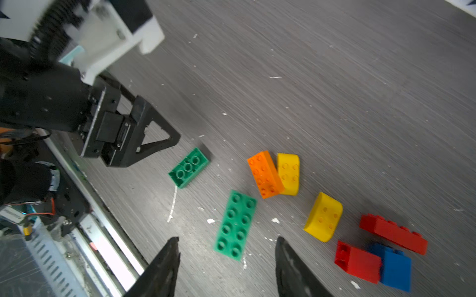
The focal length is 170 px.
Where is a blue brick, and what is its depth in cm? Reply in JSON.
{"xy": [395, 270], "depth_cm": 21.4}
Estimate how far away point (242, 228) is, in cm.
18.3
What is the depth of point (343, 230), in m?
0.26
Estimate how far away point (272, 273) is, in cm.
25.4
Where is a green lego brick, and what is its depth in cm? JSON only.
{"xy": [230, 242], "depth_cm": 18.0}
